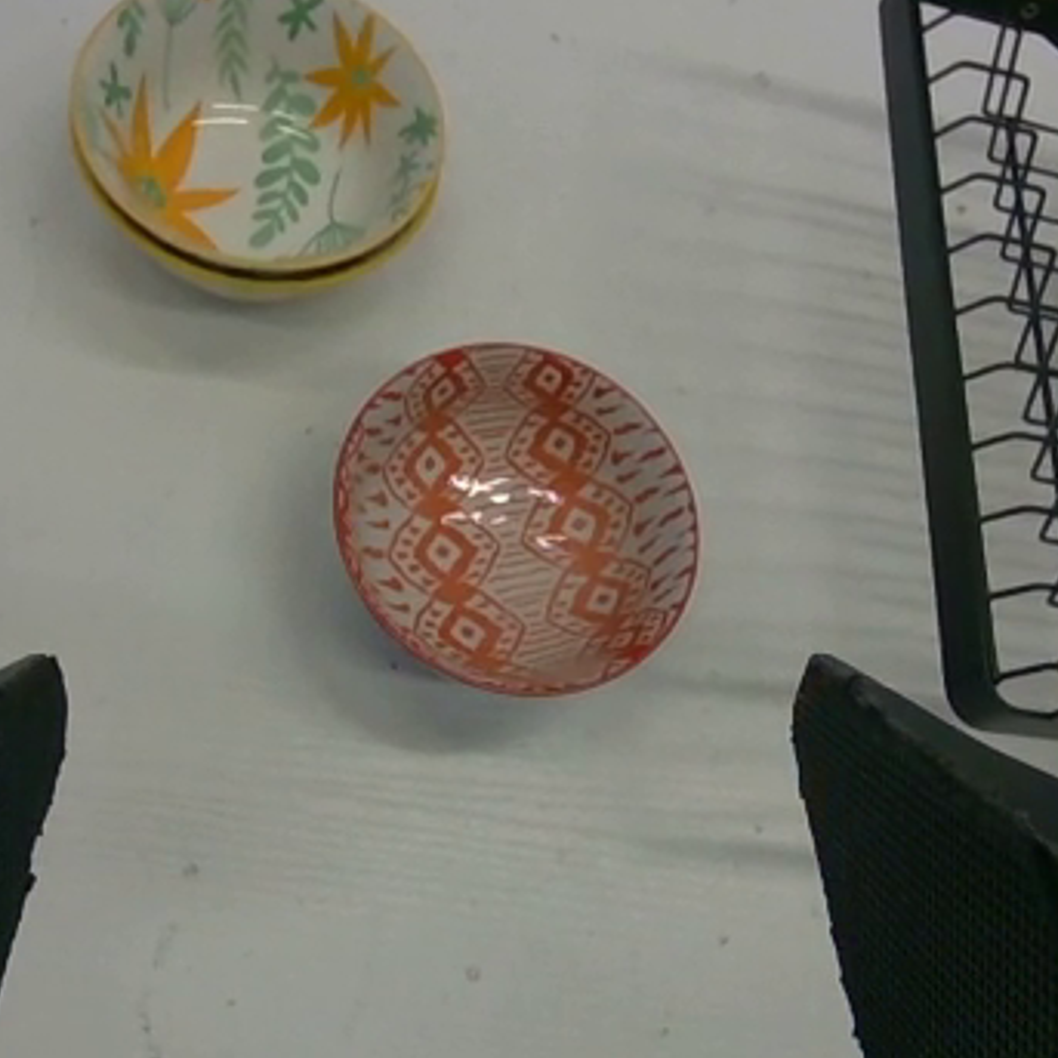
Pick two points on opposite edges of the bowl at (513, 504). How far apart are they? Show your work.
True size ≈ 11.8 cm
Edge pixels: (383, 387), (649, 653)
Size in the image = √((649 - 383)² + (653 - 387)²) = 376 px
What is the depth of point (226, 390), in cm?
42.5
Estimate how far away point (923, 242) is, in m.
0.367
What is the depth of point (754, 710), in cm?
43.1
